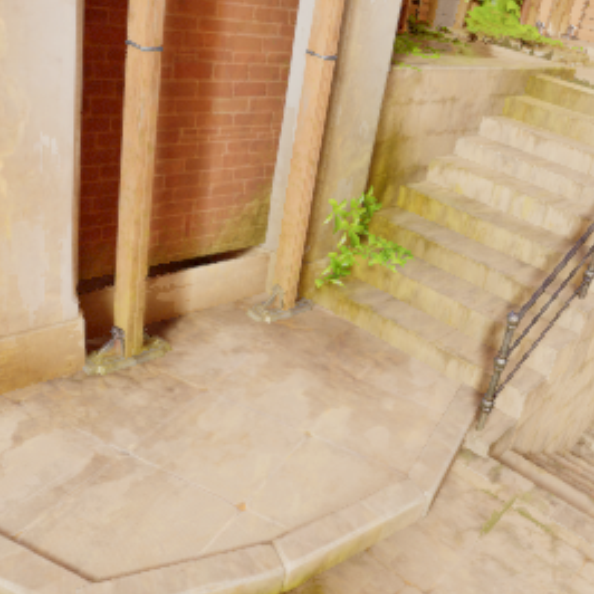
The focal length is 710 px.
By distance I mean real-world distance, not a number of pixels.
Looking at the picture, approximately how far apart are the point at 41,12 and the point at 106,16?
0.70 m

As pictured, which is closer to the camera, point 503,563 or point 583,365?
point 503,563

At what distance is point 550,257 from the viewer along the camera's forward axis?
6.34 metres

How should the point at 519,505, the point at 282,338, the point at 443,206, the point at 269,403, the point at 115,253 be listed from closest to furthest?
1. the point at 519,505
2. the point at 269,403
3. the point at 115,253
4. the point at 282,338
5. the point at 443,206

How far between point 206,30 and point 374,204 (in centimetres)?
250

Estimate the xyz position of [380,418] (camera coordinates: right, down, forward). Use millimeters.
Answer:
(641, 883, 5207)

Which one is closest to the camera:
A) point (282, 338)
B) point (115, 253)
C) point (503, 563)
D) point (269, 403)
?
point (503, 563)

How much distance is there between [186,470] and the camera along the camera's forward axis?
452 cm

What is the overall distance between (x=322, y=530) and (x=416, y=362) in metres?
2.15

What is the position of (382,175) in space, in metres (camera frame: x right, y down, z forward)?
(0.89, -1.21, 7.01)

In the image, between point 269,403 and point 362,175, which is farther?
point 362,175

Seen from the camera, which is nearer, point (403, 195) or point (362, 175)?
point (362, 175)

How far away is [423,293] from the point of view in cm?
629

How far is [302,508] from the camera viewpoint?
4332 mm

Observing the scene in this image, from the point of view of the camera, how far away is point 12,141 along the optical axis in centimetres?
430

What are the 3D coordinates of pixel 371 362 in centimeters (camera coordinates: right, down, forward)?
(65, 54, 587)

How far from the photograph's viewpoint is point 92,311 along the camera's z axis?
5.56 metres

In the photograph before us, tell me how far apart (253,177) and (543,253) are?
8.93 ft

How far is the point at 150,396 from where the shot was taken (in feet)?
16.8

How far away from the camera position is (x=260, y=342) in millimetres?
5925

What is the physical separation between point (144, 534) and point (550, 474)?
3.08m

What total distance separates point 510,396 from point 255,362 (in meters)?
2.01

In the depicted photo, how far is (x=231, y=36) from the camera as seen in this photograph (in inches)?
211
